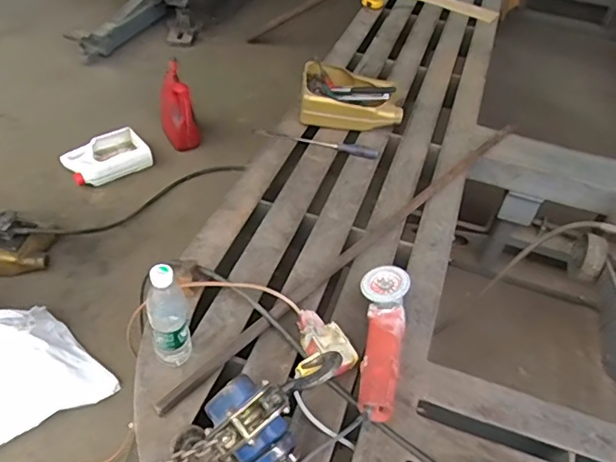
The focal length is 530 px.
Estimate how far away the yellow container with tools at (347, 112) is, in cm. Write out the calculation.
Endpoints: (301, 95), (402, 109)
Real size ≈ 29.5 cm
Apparent size = √((402 - 301)² + (109 - 95)²) = 102 px
Depth = focal length × real size / apparent size = 530 × 29.5 / 102 = 153.3 cm
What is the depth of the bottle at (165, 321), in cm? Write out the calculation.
Endpoints: (165, 263), (171, 365)
Real size ≈ 16.6 cm
Apparent size = √((171 - 165)² + (365 - 263)²) = 102 px
Depth = focal length × real size / apparent size = 530 × 16.6 / 102 = 86.3 cm
